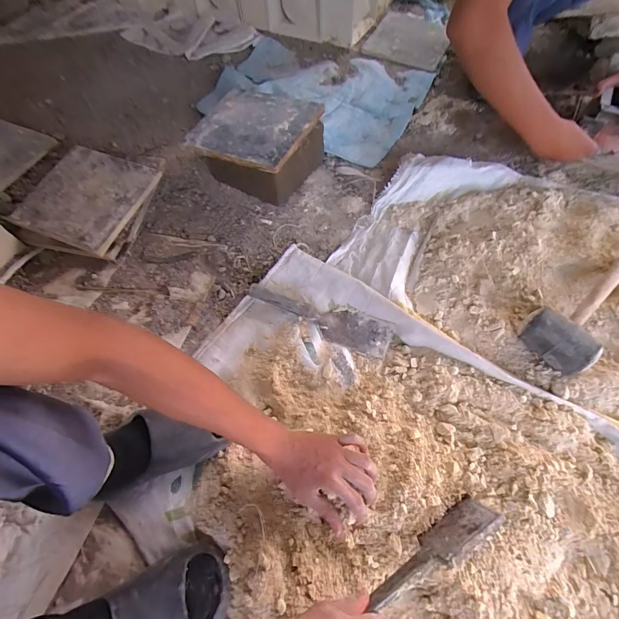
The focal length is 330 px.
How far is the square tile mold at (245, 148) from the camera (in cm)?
78.7
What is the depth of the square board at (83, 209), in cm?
74.9
